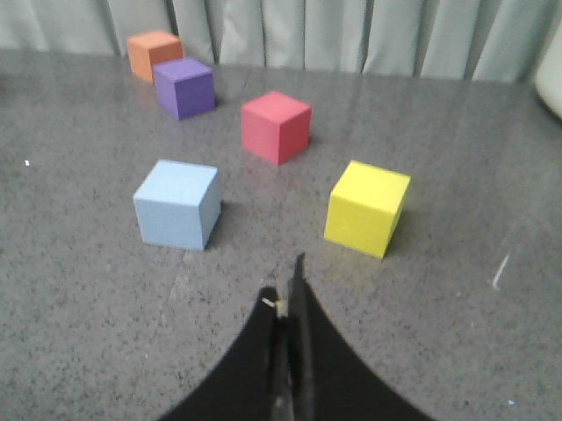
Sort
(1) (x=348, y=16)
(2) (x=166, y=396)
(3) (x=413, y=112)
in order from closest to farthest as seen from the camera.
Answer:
(2) (x=166, y=396) → (3) (x=413, y=112) → (1) (x=348, y=16)

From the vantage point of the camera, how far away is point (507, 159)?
552 mm

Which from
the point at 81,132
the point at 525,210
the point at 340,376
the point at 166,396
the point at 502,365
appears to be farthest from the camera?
the point at 81,132

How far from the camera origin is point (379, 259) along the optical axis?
1.346ft

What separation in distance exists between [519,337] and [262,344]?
0.34m

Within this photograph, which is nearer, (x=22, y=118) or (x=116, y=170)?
(x=116, y=170)

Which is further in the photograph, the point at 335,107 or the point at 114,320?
the point at 335,107

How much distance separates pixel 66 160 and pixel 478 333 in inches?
18.42

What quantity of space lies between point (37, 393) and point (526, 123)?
0.67m

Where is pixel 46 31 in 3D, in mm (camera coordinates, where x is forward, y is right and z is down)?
(758, -403, -294)

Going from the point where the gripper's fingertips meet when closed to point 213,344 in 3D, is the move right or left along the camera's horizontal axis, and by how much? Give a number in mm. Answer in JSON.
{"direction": "left", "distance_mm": 53}

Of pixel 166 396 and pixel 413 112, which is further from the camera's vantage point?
pixel 413 112

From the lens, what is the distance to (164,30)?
734 mm

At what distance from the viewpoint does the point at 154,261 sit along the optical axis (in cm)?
39.8

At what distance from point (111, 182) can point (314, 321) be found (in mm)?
440

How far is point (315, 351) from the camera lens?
81 millimetres

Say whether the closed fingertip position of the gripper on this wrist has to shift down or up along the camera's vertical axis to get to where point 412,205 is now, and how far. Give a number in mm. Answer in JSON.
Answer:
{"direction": "up", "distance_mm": 26}

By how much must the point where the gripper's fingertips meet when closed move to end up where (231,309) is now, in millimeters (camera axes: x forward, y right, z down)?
(244, -42, 59)

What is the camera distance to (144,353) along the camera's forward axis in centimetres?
32.7

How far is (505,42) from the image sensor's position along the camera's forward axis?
2.302ft

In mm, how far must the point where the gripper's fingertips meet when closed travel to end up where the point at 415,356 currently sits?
256

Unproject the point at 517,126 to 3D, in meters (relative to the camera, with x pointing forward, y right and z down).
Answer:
(0.619, 0.340, -0.105)

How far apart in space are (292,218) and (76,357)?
9.02 inches

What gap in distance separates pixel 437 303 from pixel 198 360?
205 mm

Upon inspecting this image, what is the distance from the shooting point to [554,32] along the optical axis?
68.2 cm

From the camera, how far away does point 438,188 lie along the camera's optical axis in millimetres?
500

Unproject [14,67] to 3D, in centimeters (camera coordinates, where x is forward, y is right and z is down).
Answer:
(71.3, -43.1, -21.8)
